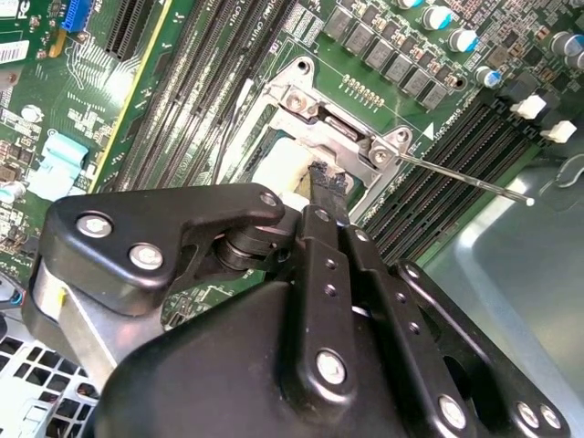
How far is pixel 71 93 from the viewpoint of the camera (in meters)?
0.159

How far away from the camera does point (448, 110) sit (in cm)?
16.4

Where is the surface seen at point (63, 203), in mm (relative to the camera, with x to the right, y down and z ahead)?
(-45, -3, 71)

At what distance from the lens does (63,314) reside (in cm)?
7.1

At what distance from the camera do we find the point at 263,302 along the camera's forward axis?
0.080m

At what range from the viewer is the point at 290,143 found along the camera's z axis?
16.3cm

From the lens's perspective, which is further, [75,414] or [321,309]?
[75,414]

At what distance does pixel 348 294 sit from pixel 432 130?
0.372ft

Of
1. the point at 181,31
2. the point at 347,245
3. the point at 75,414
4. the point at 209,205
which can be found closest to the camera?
the point at 209,205

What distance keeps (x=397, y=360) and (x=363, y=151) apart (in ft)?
0.374

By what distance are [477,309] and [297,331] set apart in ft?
0.435

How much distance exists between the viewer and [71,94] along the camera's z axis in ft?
0.520

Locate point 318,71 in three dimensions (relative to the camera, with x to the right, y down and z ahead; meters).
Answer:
(0.012, -0.062, 0.154)

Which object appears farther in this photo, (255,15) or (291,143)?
(291,143)

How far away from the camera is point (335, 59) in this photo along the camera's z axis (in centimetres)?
15.2

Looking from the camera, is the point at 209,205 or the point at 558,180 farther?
the point at 558,180

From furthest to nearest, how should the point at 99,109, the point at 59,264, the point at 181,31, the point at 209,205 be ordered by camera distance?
the point at 99,109
the point at 181,31
the point at 209,205
the point at 59,264

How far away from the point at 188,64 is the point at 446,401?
0.483ft

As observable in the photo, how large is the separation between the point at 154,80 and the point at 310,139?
0.069 meters

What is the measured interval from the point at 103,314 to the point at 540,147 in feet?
0.590

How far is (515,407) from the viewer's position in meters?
0.080

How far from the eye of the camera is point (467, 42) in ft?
0.464

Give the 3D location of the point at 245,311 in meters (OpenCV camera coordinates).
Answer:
(-0.009, 0.020, 0.075)
